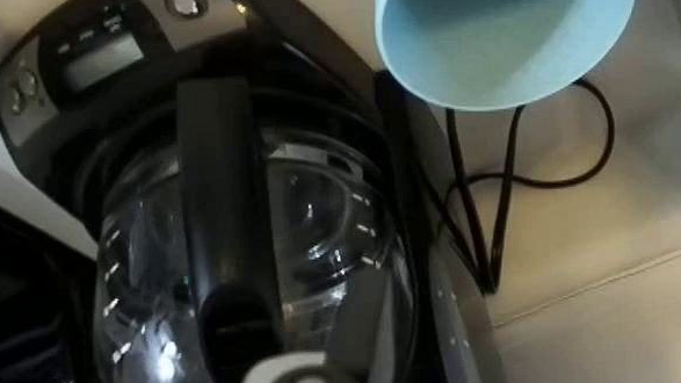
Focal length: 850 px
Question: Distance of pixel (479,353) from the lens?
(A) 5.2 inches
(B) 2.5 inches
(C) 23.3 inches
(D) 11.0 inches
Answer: (C) 23.3 inches

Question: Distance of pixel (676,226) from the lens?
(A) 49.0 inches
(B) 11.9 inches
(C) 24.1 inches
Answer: (C) 24.1 inches

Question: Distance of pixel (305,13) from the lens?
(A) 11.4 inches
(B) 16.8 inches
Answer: (B) 16.8 inches

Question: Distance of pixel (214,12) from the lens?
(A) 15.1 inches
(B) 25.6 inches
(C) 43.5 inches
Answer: (A) 15.1 inches

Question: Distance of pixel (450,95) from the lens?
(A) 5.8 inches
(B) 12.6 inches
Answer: (B) 12.6 inches

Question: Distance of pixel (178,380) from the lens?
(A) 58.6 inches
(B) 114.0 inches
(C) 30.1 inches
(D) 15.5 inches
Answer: (D) 15.5 inches

